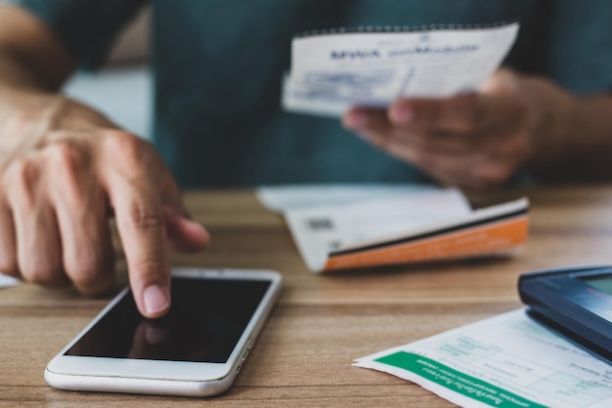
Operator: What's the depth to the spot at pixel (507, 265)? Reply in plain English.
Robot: Its depth is about 52.6 centimetres.
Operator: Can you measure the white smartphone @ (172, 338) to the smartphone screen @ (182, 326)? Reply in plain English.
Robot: About 1.4 centimetres, straight-line.
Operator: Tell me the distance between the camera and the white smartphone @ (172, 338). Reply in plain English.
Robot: About 42.1 centimetres from the camera.
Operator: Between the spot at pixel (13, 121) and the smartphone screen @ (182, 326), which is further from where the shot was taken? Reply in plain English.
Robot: The farther one is the spot at pixel (13, 121).
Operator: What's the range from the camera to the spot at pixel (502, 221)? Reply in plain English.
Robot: 51.9 centimetres.
